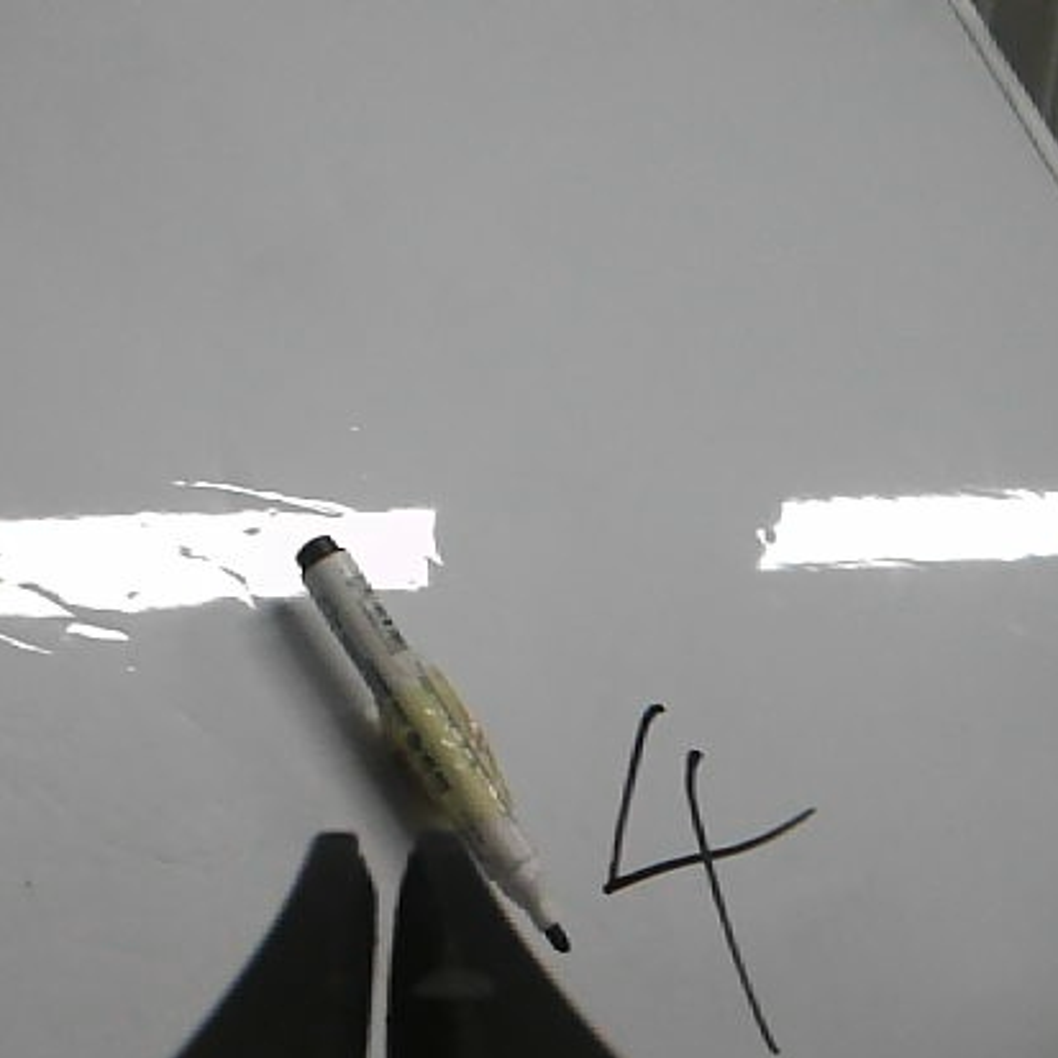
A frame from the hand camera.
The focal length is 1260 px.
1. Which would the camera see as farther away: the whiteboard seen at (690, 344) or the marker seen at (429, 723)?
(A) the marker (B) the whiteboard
B
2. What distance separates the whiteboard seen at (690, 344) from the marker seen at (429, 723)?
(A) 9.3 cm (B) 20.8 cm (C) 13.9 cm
B
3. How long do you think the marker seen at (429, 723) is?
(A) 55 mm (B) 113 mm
B
